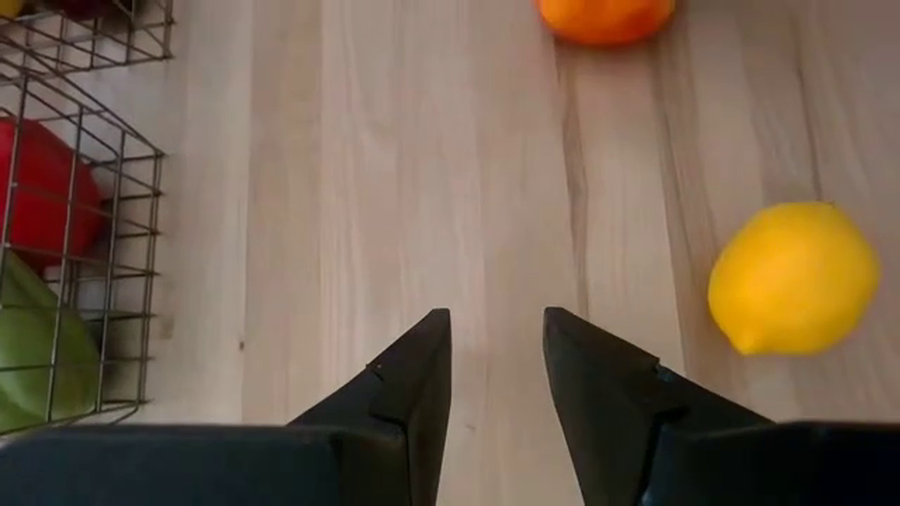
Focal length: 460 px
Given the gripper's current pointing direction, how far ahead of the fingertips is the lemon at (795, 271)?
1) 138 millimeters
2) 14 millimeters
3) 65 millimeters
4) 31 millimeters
3
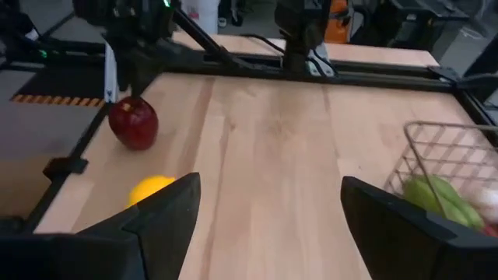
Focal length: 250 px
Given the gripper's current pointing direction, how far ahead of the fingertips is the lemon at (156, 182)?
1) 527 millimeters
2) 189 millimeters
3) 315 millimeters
2
